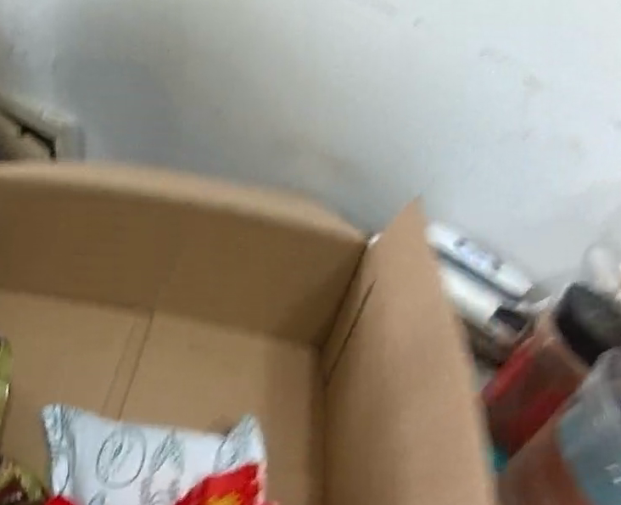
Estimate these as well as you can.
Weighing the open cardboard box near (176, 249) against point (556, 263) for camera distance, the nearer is the open cardboard box near (176, 249).
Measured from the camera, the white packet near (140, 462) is 0.185 meters away.
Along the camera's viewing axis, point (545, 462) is 0.226 meters out.
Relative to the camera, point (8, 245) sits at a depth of 0.273 meters.
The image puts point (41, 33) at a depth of 0.701 meters.
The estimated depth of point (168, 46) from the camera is 0.567 meters.
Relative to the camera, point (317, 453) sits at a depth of 0.260 meters.
